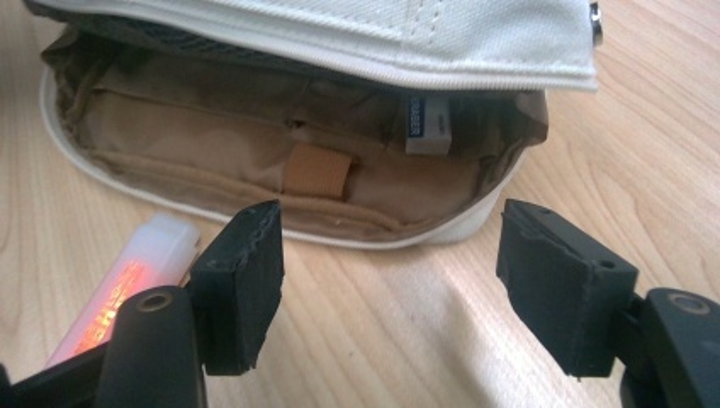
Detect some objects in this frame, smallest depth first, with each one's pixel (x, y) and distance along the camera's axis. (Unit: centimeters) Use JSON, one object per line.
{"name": "white eraser", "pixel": [162, 250], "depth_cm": 14.0}
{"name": "white eraser", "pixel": [428, 119], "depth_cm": 15.5}
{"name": "white pencil case", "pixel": [371, 124], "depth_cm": 16.8}

